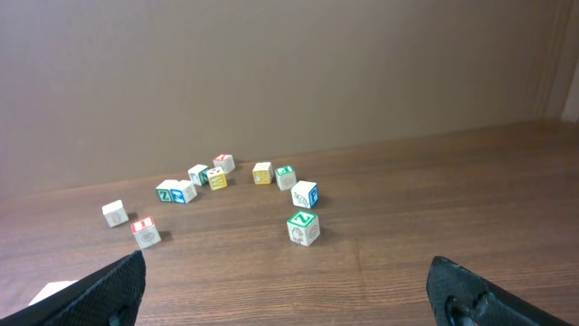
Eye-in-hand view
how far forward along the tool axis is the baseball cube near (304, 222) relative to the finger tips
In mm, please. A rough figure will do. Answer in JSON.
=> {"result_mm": 234}
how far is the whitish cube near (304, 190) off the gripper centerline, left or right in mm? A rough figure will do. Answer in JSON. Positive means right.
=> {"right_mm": 24}
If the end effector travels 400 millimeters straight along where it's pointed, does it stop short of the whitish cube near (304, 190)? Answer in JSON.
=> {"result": false}
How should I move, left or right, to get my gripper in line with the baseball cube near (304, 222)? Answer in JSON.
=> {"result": "right"}
